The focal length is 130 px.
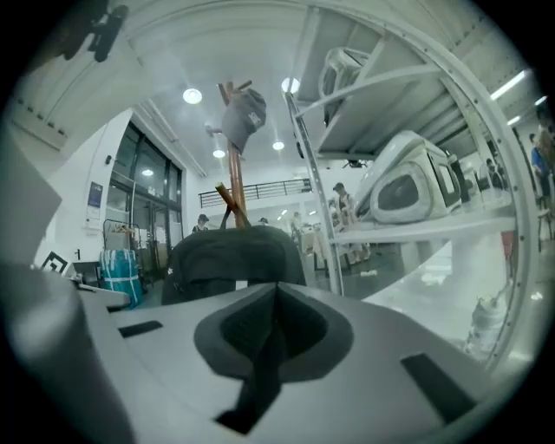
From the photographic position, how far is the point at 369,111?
33.6 cm

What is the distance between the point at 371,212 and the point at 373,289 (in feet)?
4.823

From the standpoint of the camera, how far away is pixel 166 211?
12.939 ft

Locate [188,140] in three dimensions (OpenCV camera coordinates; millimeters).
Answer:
(-3190, -2828, 3778)

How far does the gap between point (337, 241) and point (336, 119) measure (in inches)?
18.01

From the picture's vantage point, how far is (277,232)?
224 mm

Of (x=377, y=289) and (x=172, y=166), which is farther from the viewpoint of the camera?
(x=172, y=166)

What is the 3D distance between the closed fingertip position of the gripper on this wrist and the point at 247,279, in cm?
12.7

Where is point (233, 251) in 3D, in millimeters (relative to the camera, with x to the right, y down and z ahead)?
(-78, 59, 225)

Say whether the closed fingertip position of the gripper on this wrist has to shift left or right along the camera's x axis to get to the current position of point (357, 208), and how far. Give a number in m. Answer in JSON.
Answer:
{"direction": "right", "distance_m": 0.314}

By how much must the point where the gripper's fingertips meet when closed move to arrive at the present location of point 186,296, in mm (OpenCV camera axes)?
(-154, 85, 80)

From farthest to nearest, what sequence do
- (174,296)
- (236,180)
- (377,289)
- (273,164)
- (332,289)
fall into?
(273,164) → (377,289) → (332,289) → (236,180) → (174,296)

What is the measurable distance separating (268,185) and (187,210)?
3725 millimetres

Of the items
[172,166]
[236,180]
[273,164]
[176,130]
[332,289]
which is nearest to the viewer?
[236,180]

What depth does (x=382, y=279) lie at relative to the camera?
1342 millimetres

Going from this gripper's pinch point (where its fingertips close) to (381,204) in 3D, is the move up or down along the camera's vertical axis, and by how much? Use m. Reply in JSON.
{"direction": "up", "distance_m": 0.094}

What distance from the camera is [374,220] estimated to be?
0.341 m

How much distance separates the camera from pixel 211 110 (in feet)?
9.742

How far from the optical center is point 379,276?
1.452 m

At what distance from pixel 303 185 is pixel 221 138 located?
4.094m

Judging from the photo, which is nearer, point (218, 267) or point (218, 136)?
point (218, 267)

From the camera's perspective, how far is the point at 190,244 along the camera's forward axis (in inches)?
8.87

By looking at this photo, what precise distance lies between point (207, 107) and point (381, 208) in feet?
15.398

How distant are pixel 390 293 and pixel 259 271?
71.1 centimetres

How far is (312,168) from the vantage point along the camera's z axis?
1.884 ft

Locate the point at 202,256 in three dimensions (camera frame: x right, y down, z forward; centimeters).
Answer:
(-14.0, 7.0, 22.2)
